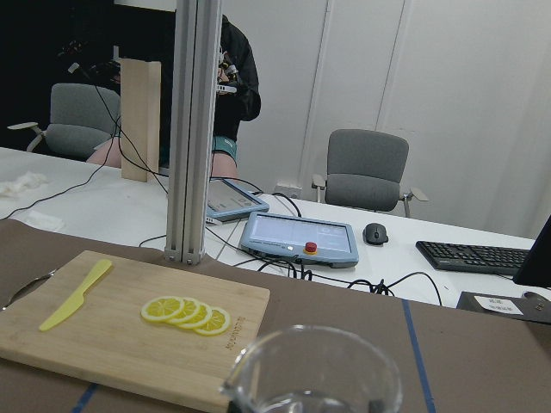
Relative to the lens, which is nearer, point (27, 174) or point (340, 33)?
point (27, 174)

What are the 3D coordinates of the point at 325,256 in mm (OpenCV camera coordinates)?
(118, 126, 971)

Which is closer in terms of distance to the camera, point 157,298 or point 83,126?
point 157,298

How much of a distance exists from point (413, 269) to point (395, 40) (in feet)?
5.671

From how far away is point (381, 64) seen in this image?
2.366 m

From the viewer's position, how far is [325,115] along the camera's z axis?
2.513 m

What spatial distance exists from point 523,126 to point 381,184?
100.7cm

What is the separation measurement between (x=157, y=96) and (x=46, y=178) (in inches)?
17.37

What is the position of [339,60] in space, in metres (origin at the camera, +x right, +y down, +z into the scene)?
(0.377, -0.866, 2.382)

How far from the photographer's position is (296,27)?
2345 mm

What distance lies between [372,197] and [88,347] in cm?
184.7

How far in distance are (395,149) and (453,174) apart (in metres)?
0.640

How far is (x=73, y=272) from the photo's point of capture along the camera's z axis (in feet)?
2.040

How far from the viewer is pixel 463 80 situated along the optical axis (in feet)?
7.713

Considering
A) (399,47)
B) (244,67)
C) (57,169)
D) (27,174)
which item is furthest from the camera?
(399,47)

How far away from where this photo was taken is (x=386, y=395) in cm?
26.7

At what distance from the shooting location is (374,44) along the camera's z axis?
2328 millimetres

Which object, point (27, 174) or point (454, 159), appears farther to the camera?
point (454, 159)

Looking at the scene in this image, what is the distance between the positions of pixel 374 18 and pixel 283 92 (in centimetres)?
66.6

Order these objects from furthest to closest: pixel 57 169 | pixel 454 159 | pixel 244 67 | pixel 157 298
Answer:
pixel 454 159 → pixel 244 67 → pixel 57 169 → pixel 157 298

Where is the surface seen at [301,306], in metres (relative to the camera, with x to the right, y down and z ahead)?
(0.041, 0.166, 0.648)

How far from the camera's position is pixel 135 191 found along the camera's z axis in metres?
1.282

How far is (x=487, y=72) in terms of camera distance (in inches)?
91.39
